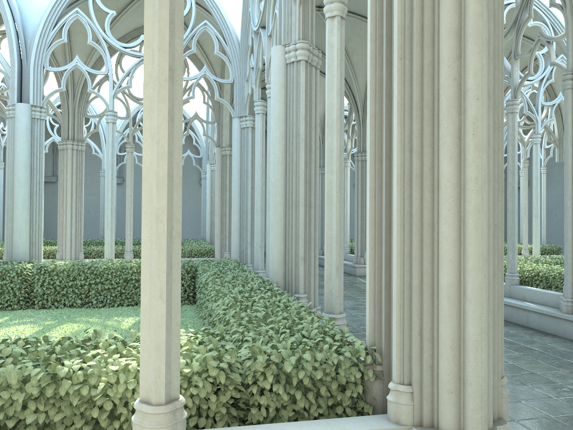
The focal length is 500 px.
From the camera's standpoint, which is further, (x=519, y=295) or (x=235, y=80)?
(x=235, y=80)

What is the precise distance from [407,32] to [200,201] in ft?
84.5

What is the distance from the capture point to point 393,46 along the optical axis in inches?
126

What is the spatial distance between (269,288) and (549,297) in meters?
5.13

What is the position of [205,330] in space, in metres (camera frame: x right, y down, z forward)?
(-1.18, 1.68, 7.26)

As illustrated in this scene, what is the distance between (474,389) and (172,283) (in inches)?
66.5

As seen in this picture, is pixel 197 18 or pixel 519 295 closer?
pixel 519 295

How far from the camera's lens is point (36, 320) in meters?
8.17

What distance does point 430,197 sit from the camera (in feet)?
9.16

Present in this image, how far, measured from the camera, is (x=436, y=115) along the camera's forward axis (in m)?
2.77

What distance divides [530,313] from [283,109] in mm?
5405

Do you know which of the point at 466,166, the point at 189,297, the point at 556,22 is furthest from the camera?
the point at 556,22

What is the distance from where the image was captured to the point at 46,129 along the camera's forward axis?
25594 millimetres

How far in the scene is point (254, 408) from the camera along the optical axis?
2.99 meters

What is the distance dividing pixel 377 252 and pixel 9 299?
843 cm

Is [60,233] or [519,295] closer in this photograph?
[519,295]

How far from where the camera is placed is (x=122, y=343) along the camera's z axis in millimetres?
3357

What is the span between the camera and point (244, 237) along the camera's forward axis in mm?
10927

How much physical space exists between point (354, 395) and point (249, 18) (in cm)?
903

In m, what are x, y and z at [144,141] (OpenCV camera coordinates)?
(-0.73, -0.38, 2.56)

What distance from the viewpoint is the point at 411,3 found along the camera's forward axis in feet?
9.39

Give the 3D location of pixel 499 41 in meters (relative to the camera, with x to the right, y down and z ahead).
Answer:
(1.26, -1.03, 2.94)

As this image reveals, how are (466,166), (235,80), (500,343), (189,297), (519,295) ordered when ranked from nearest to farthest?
(466,166), (500,343), (519,295), (189,297), (235,80)
